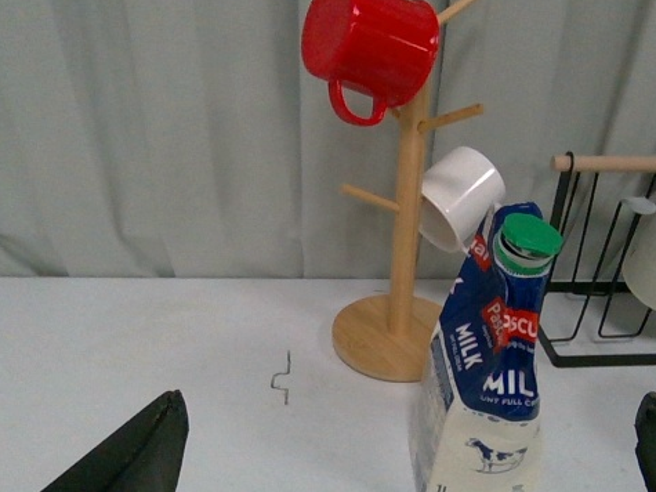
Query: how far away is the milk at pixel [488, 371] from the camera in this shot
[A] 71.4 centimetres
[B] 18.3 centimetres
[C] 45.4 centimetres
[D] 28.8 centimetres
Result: D
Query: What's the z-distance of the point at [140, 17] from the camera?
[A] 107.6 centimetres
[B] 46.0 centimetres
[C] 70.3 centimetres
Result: B
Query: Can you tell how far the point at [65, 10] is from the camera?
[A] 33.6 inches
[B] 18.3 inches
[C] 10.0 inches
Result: B
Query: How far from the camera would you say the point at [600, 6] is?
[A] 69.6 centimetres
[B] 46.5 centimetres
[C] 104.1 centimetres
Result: B
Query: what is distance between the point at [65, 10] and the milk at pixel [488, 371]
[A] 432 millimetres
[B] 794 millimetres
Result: A
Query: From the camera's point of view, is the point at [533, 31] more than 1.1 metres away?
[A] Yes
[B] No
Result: B
